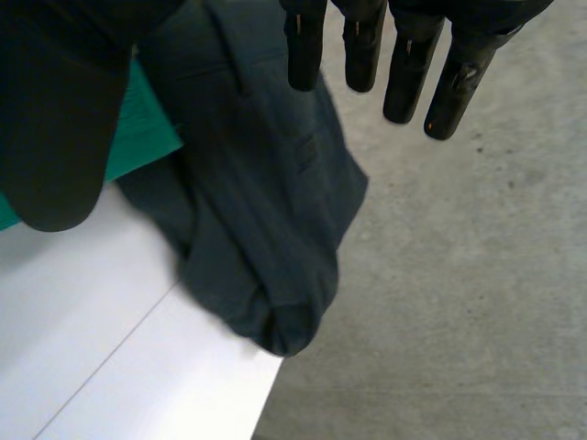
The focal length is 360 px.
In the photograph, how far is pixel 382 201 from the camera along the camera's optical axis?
0.632 m

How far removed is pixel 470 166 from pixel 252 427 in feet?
1.600

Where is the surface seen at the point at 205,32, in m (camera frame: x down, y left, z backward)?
(-0.095, 0.043, -0.184)

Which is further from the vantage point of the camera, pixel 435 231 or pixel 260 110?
pixel 435 231

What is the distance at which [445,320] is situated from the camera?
711mm

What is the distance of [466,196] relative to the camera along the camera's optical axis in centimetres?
58.2

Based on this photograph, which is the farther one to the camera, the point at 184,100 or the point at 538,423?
the point at 538,423

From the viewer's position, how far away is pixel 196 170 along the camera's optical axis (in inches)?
7.25

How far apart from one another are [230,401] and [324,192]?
0.508ft

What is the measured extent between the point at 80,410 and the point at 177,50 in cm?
17.0

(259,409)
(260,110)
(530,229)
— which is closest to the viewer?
(260,110)

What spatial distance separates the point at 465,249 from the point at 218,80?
56.9 cm

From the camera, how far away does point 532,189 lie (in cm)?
54.6

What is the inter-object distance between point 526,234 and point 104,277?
2.045ft

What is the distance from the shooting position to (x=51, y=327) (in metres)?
0.151

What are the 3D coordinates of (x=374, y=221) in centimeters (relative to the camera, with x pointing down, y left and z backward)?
(0.8, -15.3, -65.6)

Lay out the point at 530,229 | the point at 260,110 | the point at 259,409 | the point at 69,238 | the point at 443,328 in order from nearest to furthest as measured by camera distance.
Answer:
1. the point at 69,238
2. the point at 260,110
3. the point at 259,409
4. the point at 530,229
5. the point at 443,328

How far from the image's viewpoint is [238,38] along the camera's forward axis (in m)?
0.200

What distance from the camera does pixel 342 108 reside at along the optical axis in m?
0.577

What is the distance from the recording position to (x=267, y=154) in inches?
8.44

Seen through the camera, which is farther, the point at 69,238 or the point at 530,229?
the point at 530,229

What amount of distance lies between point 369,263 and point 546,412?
49.5 cm

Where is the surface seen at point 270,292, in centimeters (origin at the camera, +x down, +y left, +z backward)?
(4.5, 1.2, -21.4)
